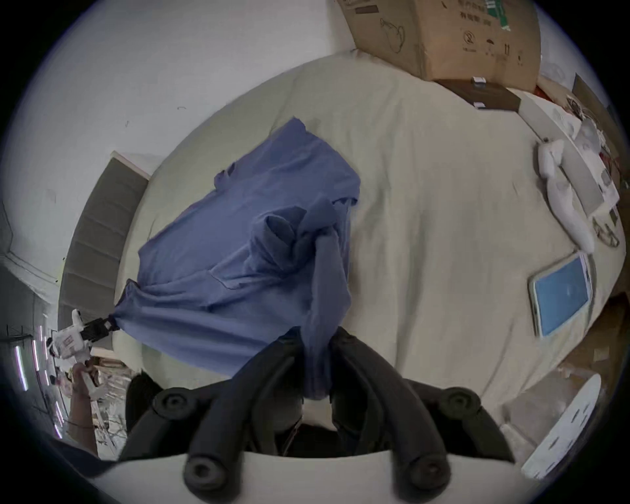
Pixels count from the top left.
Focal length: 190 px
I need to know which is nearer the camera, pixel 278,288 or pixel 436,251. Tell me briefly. Checking pixel 278,288 against pixel 436,251, the one with less depth is pixel 436,251.
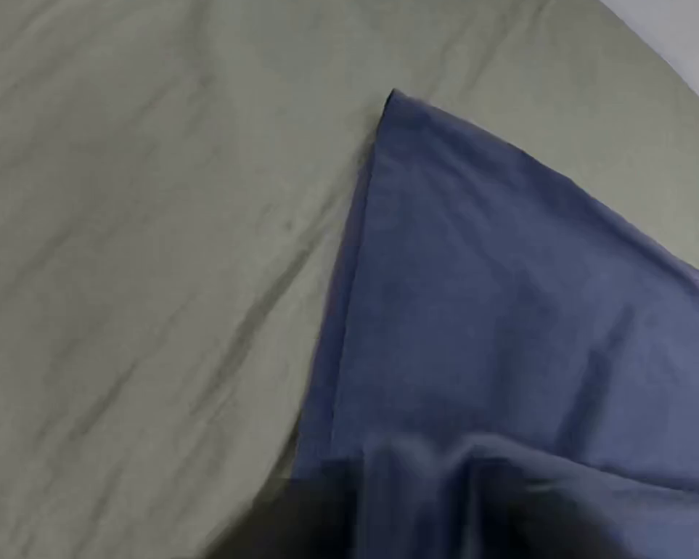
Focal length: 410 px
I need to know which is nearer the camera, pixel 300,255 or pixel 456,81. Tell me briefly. Checking pixel 300,255 against pixel 456,81, the one with less depth is pixel 300,255.
